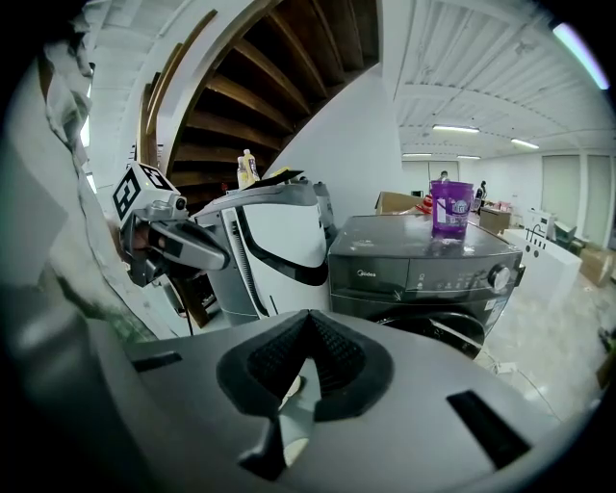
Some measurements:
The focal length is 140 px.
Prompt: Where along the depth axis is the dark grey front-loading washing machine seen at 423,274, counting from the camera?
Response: About 305 millimeters

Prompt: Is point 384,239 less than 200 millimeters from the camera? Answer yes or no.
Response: No

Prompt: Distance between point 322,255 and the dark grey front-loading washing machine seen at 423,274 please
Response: About 490 millimeters

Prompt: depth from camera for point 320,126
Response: About 1470 millimeters

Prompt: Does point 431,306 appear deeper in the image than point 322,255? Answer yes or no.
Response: No

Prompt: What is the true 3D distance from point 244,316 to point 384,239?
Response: About 833 millimeters

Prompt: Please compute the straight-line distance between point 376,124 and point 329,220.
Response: About 1299 millimeters

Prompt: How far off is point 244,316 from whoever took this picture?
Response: About 759 millimeters

